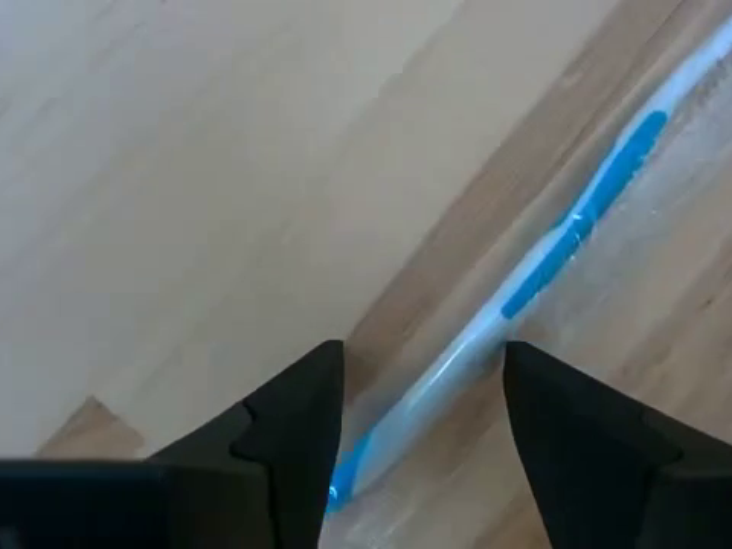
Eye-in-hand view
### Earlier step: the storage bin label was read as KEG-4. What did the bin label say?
KEG-4

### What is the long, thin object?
It looks like a toothbrush in a clear wrapper.

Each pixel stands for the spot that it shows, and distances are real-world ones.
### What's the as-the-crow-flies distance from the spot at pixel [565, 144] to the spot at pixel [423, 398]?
67 mm

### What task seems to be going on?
Picking up an item

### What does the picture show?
Two black gripper fingers are positioned around a blue-and-white toothbrush in clear plastic on a wooden surface.

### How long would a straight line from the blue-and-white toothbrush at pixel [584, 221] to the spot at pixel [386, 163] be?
48 mm

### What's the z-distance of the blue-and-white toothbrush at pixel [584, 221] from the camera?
114 mm

